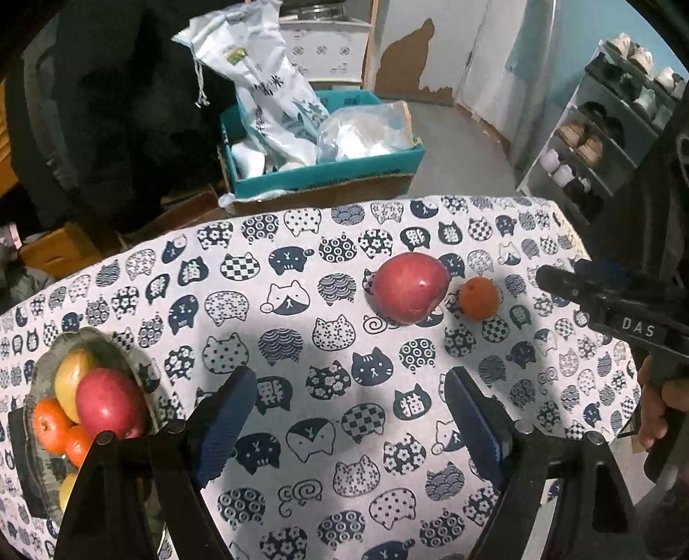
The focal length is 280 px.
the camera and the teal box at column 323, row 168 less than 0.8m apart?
Yep
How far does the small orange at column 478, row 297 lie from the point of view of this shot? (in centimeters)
27.4cm
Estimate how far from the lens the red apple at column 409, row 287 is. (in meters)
0.238m
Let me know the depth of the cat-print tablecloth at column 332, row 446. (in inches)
8.1in
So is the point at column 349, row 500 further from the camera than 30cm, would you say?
Nope
